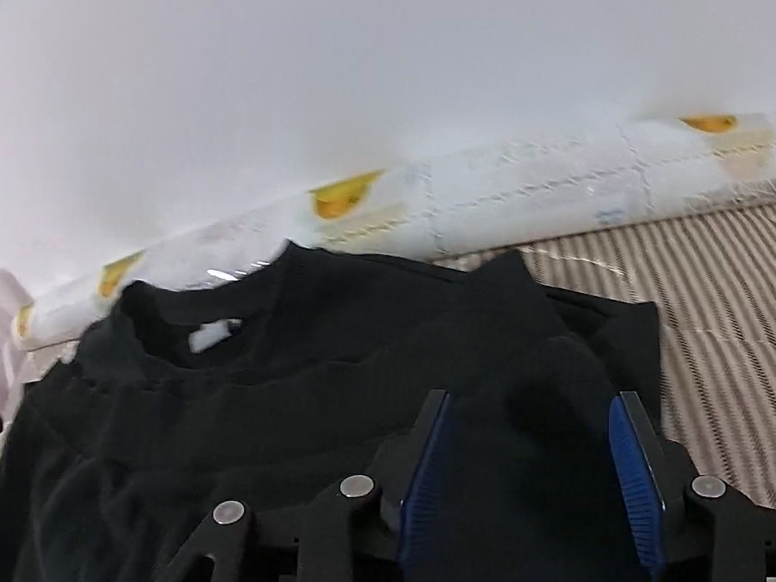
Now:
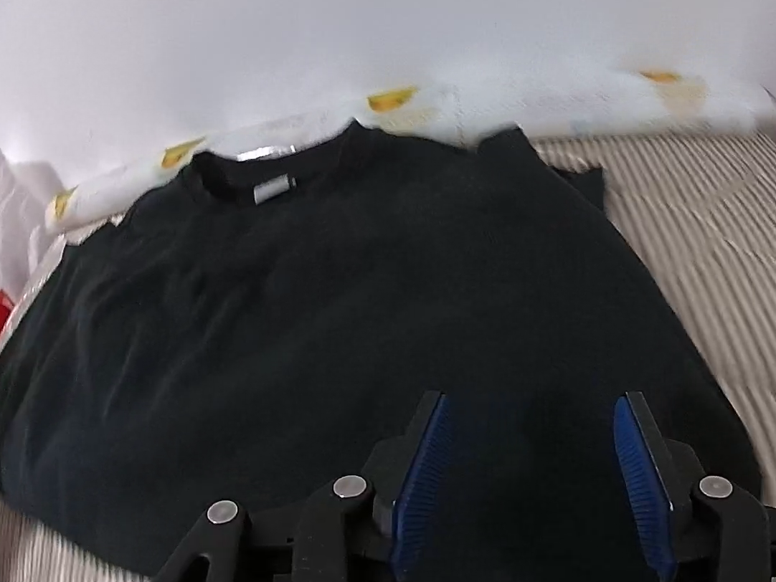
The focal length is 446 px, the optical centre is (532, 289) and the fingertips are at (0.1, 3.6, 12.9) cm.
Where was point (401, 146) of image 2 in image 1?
[356, 272]
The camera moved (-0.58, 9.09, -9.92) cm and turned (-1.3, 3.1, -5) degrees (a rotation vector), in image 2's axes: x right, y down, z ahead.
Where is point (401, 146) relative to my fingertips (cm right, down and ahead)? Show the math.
Same point in image 1: (356, 272)
Lens distortion: too large to triangulate
Depth ~ 32.2 cm
Right of the camera ~ -10.2 cm
Down from the camera ~ -11.0 cm
From the fingertips = (right, down, depth) - fingertips = (-10.2, -11.0, 32.2) - (0.1, 3.6, 12.9) = (-10.3, -14.6, 19.3) cm
If I closed now, would that point be between the fingertips? no
